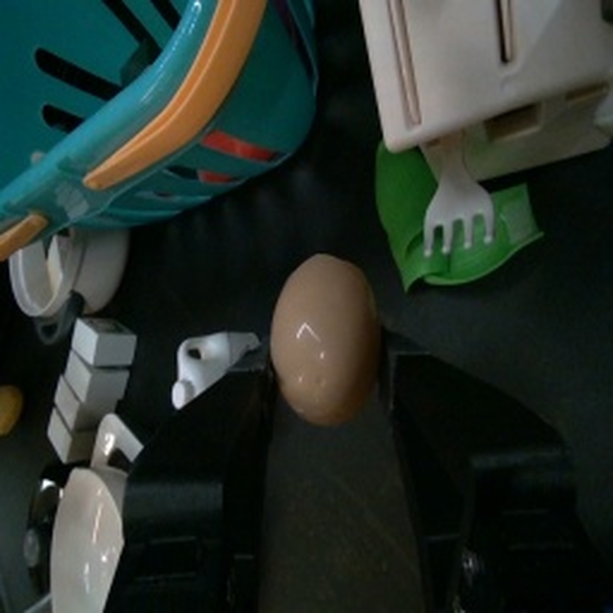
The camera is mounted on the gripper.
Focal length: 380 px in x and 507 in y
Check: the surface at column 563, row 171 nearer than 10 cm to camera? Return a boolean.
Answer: False
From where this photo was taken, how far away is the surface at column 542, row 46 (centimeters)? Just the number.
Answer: 10.8
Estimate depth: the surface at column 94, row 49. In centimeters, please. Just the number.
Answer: 36.1
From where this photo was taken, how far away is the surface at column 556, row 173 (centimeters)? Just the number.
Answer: 19.8
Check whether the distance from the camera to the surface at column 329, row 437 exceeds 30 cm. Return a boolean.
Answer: False
